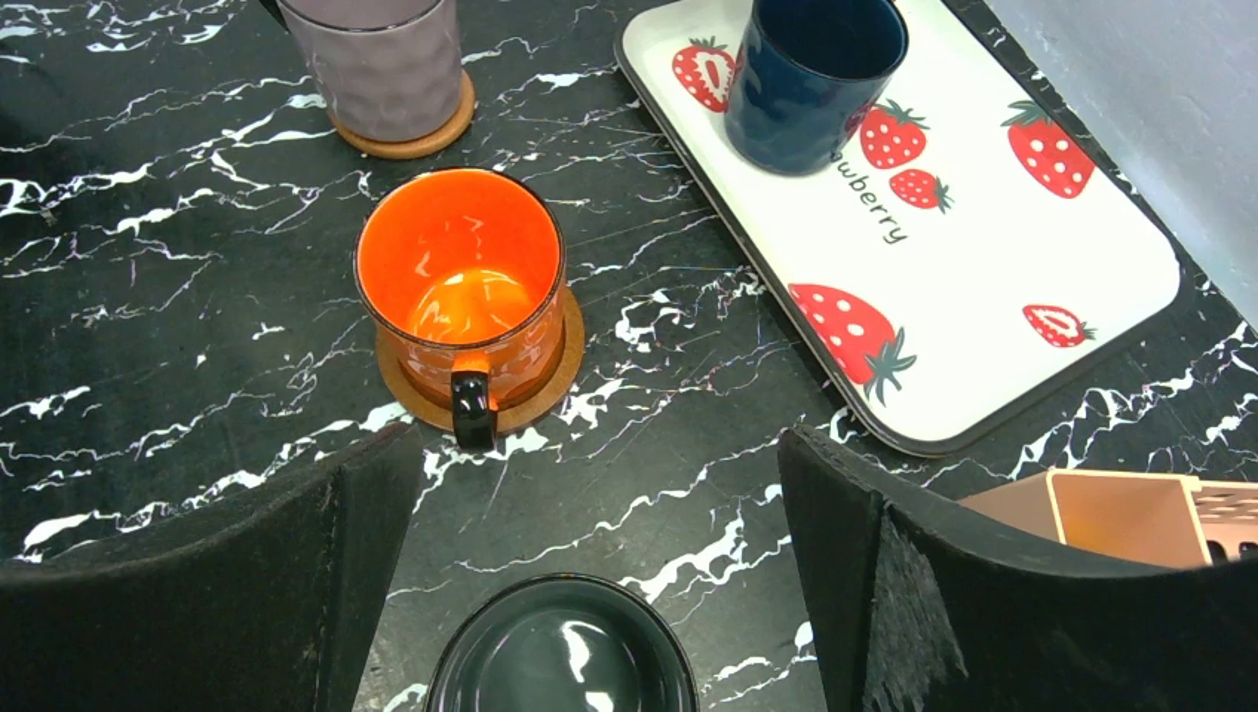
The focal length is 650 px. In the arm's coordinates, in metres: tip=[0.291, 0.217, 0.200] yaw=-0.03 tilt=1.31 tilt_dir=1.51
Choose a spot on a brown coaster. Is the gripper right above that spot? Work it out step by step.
Brown coaster: at (408, 149)
Where the gripper would land: (573, 556)
Gap right in the picture: about -0.105 m
Gap up in the picture: about 0.235 m
Picture right, in the arm's axes = (cos(yaw), sin(yaw)) = (cos(-0.03), sin(-0.03)) = (1.000, -0.030)
Picture up, in the arm's axes = (-sin(yaw), cos(yaw)) = (0.030, 1.000)
Move = gap right * picture right + gap up * picture up = -0.105 * (1.000, -0.030) + 0.235 * (0.030, 1.000) = (-0.098, 0.238) m
Goal = tip + move = (0.291, 0.217) + (-0.098, 0.238) = (0.193, 0.455) m
Length of the move = sqrt((-0.098)^2 + 0.238^2) = 0.257 m
Lined up (within 0.02 m)? 0.257 >= 0.02, so no
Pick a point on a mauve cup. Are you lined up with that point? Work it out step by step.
Mauve cup: at (377, 45)
Where the gripper would land: (573, 556)
Gap right in the picture: about -0.106 m
Gap up in the picture: about 0.232 m
Picture right, in the arm's axes = (cos(yaw), sin(yaw)) = (cos(-0.03), sin(-0.03)) = (1.000, -0.030)
Picture up, in the arm's axes = (-sin(yaw), cos(yaw)) = (0.030, 1.000)
Move = gap right * picture right + gap up * picture up = -0.106 * (1.000, -0.030) + 0.232 * (0.030, 1.000) = (-0.099, 0.235) m
Goal = tip + move = (0.291, 0.217) + (-0.099, 0.235) = (0.192, 0.452) m
Length of the move = sqrt((-0.099)^2 + 0.235^2) = 0.255 m
Lined up (within 0.02 m)? 0.255 >= 0.02, so no
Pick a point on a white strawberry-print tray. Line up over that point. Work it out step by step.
White strawberry-print tray: at (963, 260)
Where the gripper would land: (573, 556)
Gap right in the picture: about 0.243 m
Gap up in the picture: about 0.181 m
Picture right, in the arm's axes = (cos(yaw), sin(yaw)) = (cos(-0.03), sin(-0.03)) = (1.000, -0.030)
Picture up, in the arm's axes = (-sin(yaw), cos(yaw)) = (0.030, 1.000)
Move = gap right * picture right + gap up * picture up = 0.243 * (1.000, -0.030) + 0.181 * (0.030, 1.000) = (0.248, 0.174) m
Goal = tip + move = (0.291, 0.217) + (0.248, 0.174) = (0.539, 0.391) m
Length of the move = sqrt(0.248^2 + 0.174^2) = 0.303 m
Lined up before moving (within 0.02 m)? 0.303 >= 0.02, so no
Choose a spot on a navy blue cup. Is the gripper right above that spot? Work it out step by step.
Navy blue cup: at (824, 51)
Where the gripper would land: (573, 556)
Gap right in the picture: about 0.138 m
Gap up in the picture: about 0.275 m
Picture right, in the arm's axes = (cos(yaw), sin(yaw)) = (cos(-0.03), sin(-0.03)) = (1.000, -0.030)
Picture up, in the arm's axes = (-sin(yaw), cos(yaw)) = (0.030, 1.000)
Move = gap right * picture right + gap up * picture up = 0.138 * (1.000, -0.030) + 0.275 * (0.030, 1.000) = (0.146, 0.271) m
Goal = tip + move = (0.291, 0.217) + (0.146, 0.271) = (0.437, 0.488) m
Length of the move = sqrt(0.146^2 + 0.271^2) = 0.308 m
Lined up (within 0.02 m)? 0.308 >= 0.02, so no
